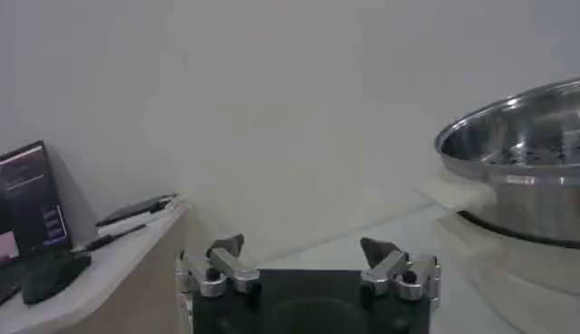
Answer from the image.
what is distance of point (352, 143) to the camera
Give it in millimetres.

Approx. 659 mm

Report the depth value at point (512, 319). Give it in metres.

Approx. 0.339 m

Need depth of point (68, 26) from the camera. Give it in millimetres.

Approx. 590 mm

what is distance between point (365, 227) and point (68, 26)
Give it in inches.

Approx. 29.7 in

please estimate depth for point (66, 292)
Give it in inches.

Approx. 16.3 in

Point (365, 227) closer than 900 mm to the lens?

Yes

